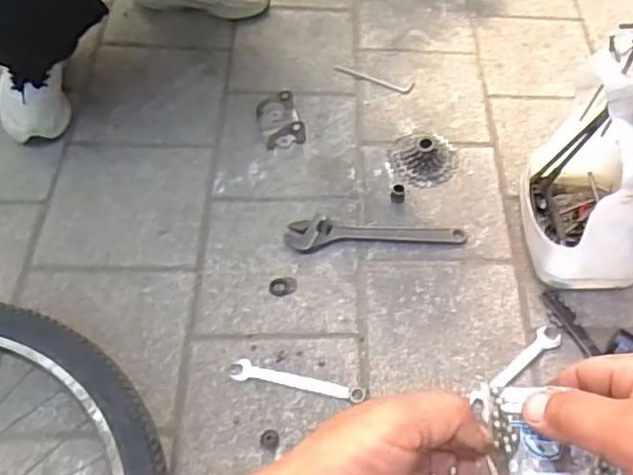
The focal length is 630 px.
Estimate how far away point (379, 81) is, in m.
1.190
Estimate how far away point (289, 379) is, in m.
0.828
